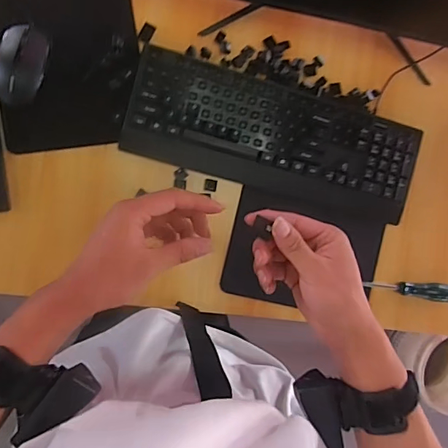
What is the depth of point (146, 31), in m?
0.65
